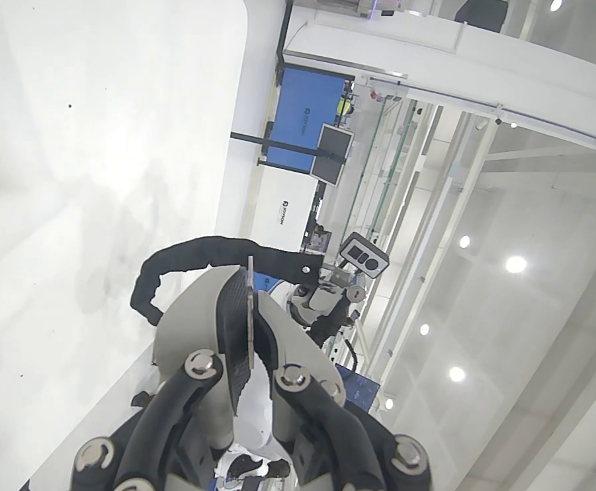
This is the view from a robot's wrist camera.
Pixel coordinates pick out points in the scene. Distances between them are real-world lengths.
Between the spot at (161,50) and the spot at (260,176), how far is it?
approx. 13.2 ft
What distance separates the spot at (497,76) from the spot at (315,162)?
approx. 7.9 ft
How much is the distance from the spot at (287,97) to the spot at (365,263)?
approx. 13.4 ft
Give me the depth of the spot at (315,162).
approx. 8.4 ft
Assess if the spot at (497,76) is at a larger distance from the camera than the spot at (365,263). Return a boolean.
true
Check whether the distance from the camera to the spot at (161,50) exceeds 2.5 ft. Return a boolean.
false
